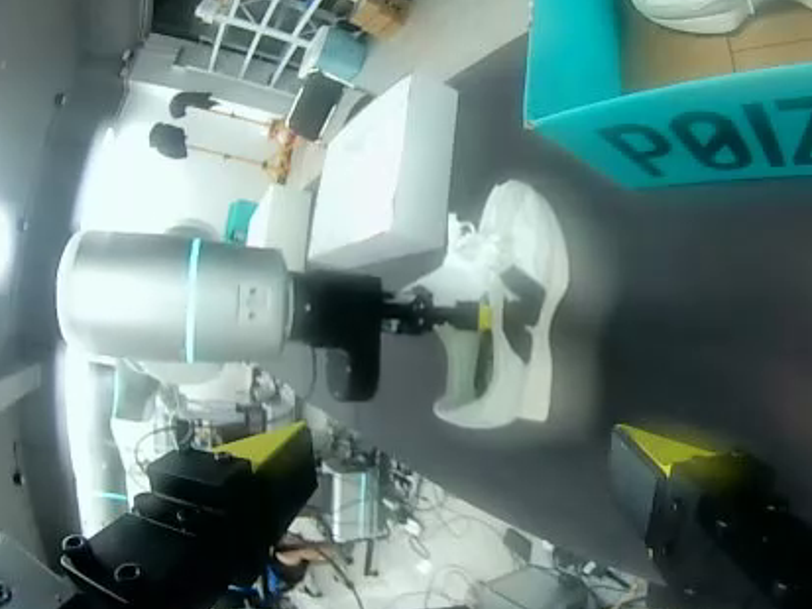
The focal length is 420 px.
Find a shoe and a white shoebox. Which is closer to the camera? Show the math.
Shoe: at (504, 266), depth ≈ 43.7 cm
White shoebox: at (382, 209), depth ≈ 61.9 cm
Compare the depths: 43.7 < 61.9
Closer to the camera: shoe
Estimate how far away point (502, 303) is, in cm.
42.9
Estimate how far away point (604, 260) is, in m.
0.422
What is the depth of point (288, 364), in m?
1.248
